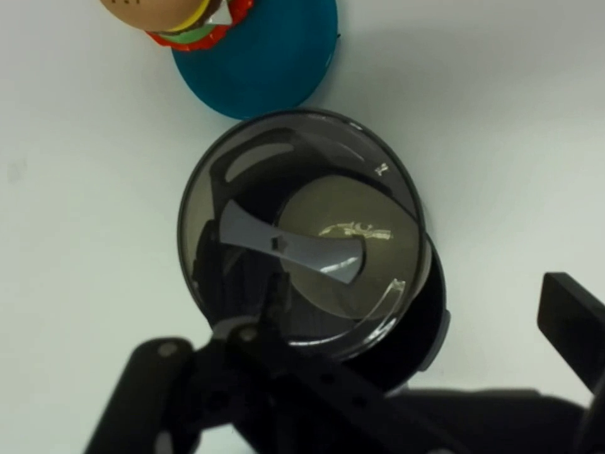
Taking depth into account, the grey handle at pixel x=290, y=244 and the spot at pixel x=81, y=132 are 0.191 m apart.
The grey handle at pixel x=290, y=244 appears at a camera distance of 0.189 m.
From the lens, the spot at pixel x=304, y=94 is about 0.252 m away.
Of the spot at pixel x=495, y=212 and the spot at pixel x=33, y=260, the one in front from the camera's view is the spot at pixel x=495, y=212.
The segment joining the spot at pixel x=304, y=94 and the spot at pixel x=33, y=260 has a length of 0.235 m.
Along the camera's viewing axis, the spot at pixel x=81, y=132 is 0.305 m out.
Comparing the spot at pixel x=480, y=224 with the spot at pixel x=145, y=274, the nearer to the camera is the spot at pixel x=480, y=224.
